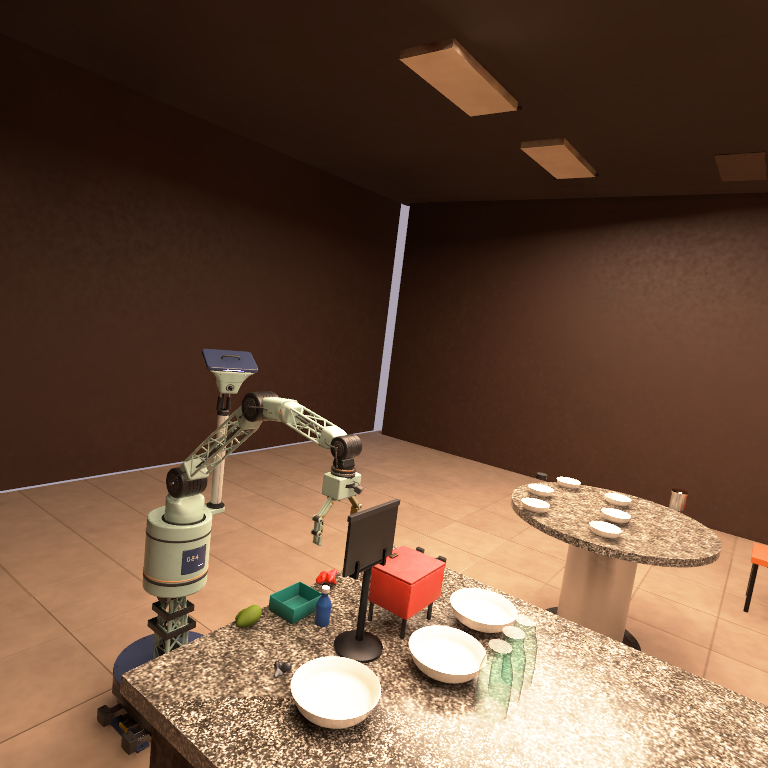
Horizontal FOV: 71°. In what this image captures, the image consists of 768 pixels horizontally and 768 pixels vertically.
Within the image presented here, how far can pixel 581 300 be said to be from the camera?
7274 millimetres

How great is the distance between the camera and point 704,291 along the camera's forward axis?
6.417m

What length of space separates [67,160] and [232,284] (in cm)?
216.1

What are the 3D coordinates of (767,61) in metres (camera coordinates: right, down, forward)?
(2.448, -2.058, 3.408)

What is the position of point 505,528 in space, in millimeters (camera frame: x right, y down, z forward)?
(1282, 1525, 5635)

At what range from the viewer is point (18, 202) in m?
4.715

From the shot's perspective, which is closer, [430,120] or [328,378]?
[430,120]

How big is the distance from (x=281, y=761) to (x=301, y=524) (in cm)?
380.2

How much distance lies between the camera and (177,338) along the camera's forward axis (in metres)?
6.180

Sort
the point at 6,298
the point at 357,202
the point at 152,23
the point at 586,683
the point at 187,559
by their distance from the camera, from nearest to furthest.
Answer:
the point at 586,683 < the point at 187,559 < the point at 152,23 < the point at 6,298 < the point at 357,202

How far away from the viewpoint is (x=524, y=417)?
25.605ft

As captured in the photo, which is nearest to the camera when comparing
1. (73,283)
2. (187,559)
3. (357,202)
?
(187,559)

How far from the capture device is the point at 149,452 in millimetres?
6147

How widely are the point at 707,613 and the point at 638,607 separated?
584 millimetres

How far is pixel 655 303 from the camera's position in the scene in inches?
265.19

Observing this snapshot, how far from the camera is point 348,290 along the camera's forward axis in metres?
8.403

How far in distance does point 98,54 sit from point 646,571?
6.698 m

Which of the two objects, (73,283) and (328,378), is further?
(328,378)

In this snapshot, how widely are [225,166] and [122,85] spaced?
1317mm

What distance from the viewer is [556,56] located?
3.665 meters

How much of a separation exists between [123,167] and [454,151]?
347.8 centimetres

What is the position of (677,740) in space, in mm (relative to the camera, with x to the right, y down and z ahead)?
(871, 1058, 1585)

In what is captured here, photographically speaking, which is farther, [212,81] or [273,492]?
[273,492]
